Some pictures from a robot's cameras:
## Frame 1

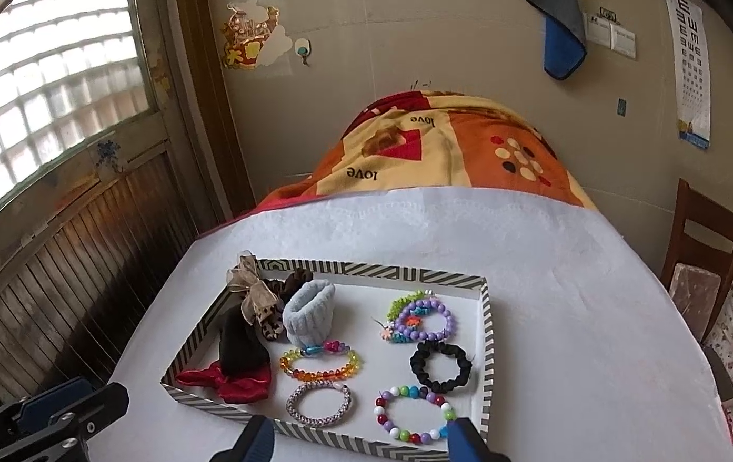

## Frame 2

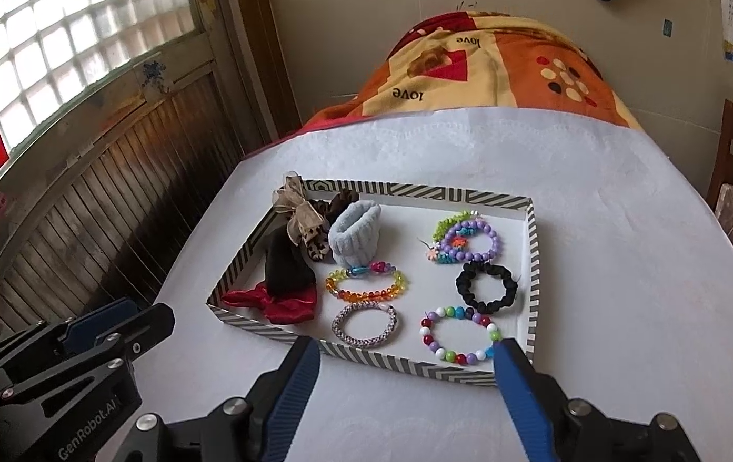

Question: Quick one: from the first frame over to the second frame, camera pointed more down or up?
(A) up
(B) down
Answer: (B) down

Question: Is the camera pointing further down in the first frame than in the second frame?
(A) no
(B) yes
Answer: (A) no

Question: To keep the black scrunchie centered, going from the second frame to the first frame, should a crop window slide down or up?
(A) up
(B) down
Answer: (B) down

